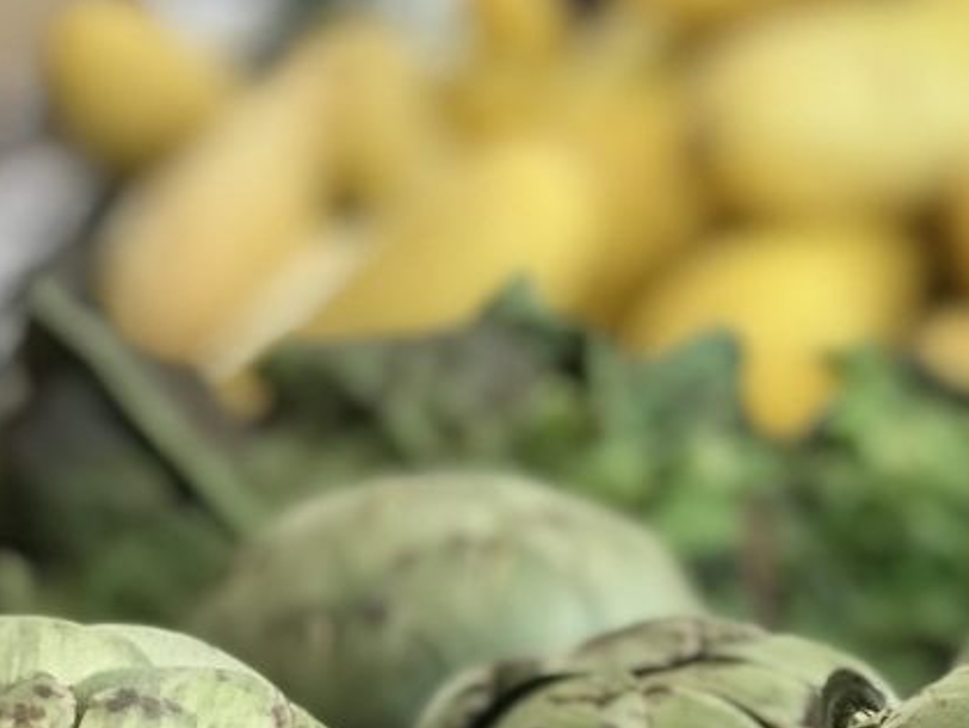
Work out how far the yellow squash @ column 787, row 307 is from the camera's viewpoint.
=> The depth of the yellow squash @ column 787, row 307 is 96.4 centimeters.
